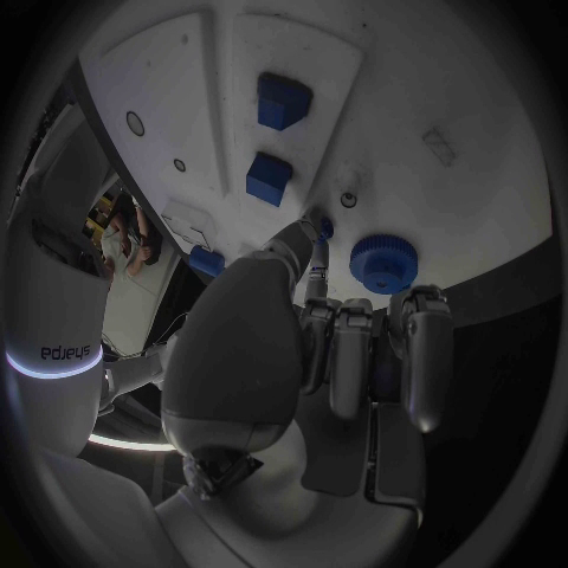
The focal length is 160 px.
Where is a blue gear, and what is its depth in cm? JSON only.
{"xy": [383, 263], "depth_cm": 11.1}
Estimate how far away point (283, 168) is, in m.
0.08
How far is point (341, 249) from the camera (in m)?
0.14
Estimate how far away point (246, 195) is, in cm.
11.3
